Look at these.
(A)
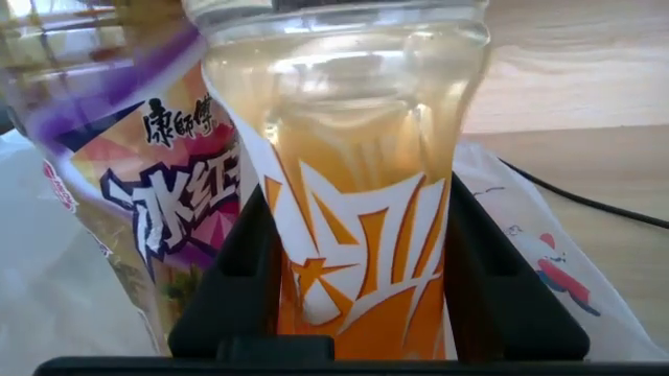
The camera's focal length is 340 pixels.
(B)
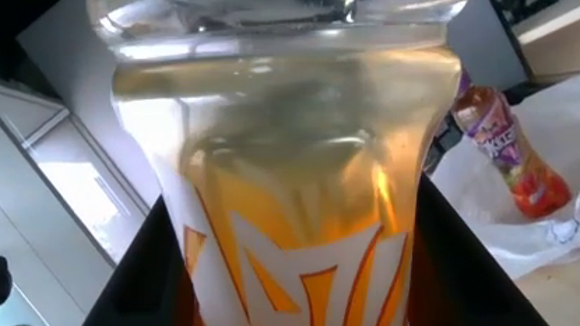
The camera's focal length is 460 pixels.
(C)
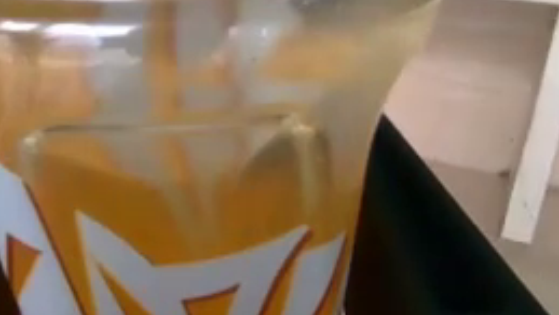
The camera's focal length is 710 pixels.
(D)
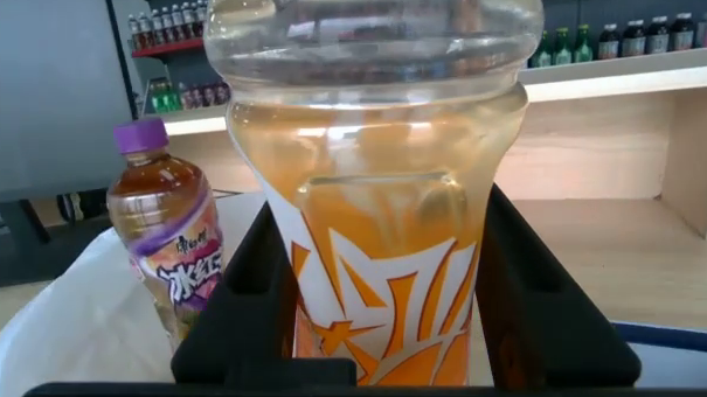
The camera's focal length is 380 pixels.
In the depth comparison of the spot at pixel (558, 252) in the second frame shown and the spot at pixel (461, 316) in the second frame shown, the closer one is the spot at pixel (461, 316) in the second frame shown.
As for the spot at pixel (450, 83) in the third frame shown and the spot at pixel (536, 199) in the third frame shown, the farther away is the spot at pixel (450, 83) in the third frame shown.
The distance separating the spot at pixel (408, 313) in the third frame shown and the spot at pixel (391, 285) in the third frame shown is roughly 6 mm.
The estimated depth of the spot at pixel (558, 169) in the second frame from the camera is 636 mm.
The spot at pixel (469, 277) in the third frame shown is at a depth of 92 mm.
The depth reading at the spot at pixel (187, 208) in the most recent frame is 235 mm.
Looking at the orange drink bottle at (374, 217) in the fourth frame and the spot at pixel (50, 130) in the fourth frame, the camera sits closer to the orange drink bottle at (374, 217) in the fourth frame.
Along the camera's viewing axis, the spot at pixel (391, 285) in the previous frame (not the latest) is 93 mm out.
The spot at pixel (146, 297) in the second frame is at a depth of 84 mm.
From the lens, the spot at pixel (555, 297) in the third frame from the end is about 449 mm away.
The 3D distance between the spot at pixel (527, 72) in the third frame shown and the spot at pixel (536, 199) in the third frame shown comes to 112 mm.
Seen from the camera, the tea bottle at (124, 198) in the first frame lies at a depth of 90 mm.
